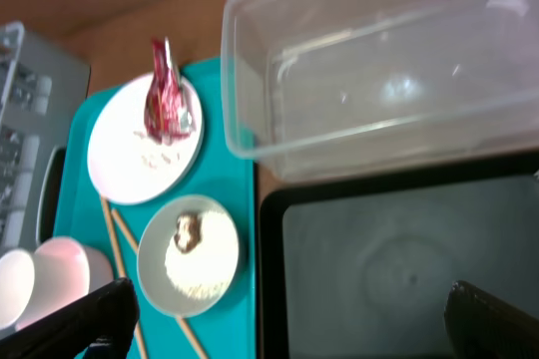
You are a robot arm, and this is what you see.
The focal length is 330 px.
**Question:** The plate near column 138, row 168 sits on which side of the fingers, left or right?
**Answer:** left

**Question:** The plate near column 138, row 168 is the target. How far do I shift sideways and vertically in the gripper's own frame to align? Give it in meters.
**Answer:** left by 0.21 meters / down by 0.10 meters

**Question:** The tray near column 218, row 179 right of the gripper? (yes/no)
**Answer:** no

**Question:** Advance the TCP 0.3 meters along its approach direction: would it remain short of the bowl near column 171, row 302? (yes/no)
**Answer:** no

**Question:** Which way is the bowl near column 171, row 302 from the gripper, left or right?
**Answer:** left

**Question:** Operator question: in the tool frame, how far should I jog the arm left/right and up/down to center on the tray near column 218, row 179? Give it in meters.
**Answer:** left by 0.09 meters / down by 0.09 meters

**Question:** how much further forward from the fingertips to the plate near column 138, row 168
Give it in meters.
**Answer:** approx. 0.33 meters

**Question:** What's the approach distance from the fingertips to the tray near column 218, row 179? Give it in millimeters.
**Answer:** approx. 287 millimeters

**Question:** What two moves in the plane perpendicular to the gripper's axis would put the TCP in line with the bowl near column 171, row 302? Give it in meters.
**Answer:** left by 0.12 meters / down by 0.18 meters

